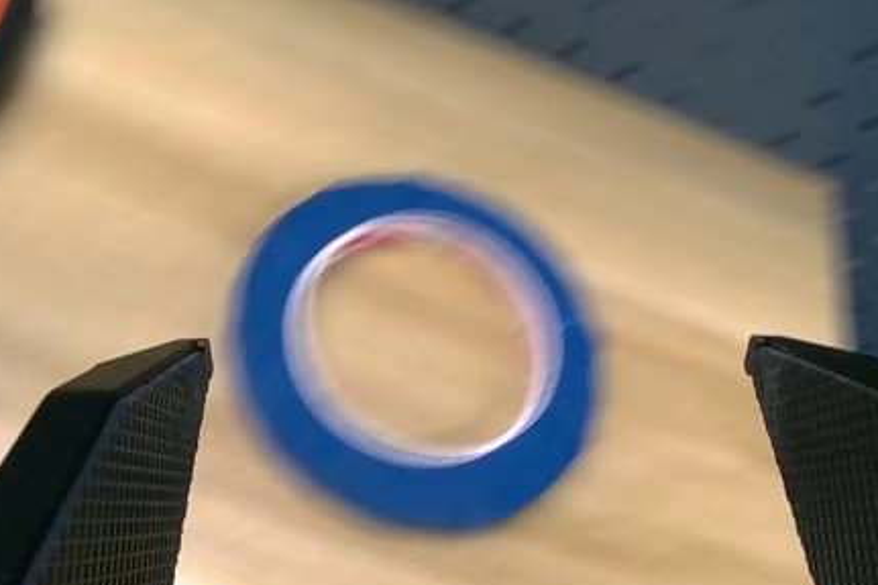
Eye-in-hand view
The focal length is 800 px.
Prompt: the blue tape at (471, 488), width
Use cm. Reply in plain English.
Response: The true width of the blue tape at (471, 488) is 12 centimeters.

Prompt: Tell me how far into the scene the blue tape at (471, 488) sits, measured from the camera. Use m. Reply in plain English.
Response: From the viewpoint of this photo, the blue tape at (471, 488) is 0.23 meters away.

